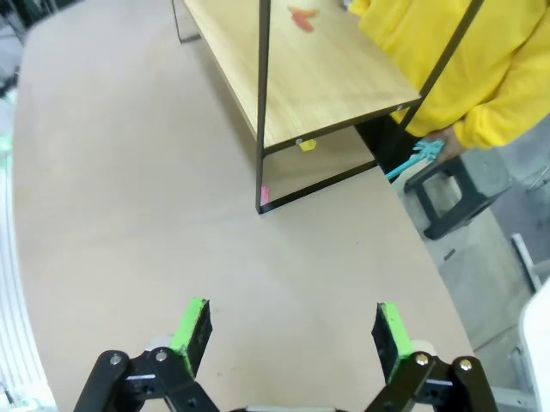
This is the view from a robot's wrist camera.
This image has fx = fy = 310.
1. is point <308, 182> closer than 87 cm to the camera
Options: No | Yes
Yes
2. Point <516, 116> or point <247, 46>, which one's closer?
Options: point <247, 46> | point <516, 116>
point <247, 46>
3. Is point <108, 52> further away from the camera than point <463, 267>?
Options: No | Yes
No
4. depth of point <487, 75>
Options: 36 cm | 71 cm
36 cm
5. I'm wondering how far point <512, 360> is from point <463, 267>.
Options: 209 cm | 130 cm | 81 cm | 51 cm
51 cm
